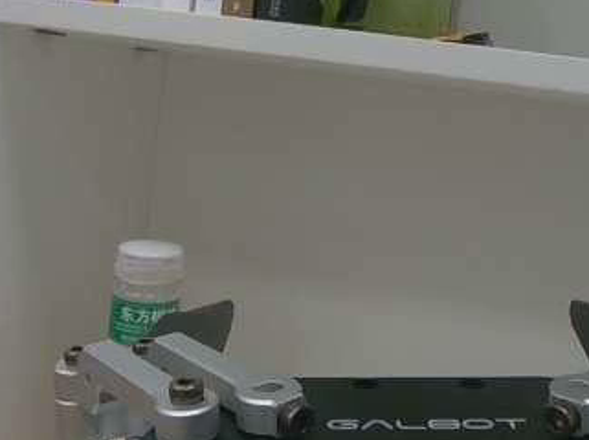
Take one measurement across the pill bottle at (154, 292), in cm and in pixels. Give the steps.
Physical span ≈ 3.8 cm
Opposite edges: (114, 290), (178, 294)
Span in the image = √((178 − 114)² + (294 − 290)²) = 64 px
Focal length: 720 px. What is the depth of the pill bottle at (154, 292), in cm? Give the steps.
Distance = focal length × physical span ÷ span in the image = 720 × 3.8 ÷ 64 = 42.8 cm
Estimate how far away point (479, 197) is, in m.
0.614
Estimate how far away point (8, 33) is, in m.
0.427
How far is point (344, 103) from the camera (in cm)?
62.6
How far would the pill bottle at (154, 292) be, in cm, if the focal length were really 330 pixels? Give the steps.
Distance = focal length × physical span ÷ span in the image = 330 × 3.8 ÷ 64 = 19.6 cm
